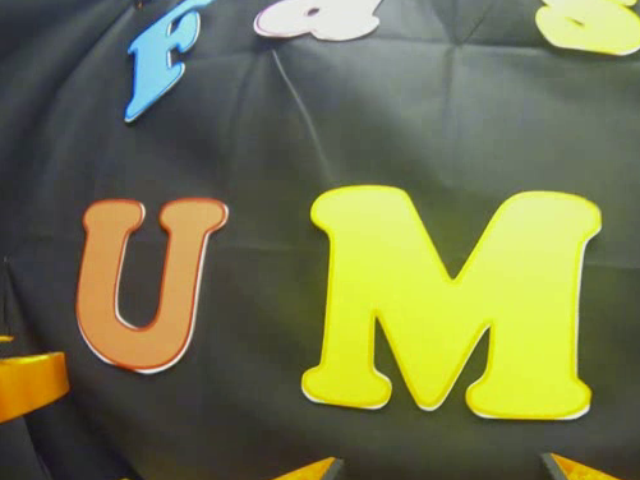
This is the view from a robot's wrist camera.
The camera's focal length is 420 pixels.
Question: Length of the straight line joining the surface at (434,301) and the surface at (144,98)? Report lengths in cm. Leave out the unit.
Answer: 66.5

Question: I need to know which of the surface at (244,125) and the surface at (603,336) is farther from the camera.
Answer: surface at (244,125)

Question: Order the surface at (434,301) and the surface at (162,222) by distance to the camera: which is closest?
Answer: surface at (434,301)

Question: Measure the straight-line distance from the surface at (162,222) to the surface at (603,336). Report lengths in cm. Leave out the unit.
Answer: 62.6

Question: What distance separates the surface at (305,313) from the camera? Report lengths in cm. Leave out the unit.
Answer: 49.8

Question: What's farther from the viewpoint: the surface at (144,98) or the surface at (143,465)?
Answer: surface at (144,98)

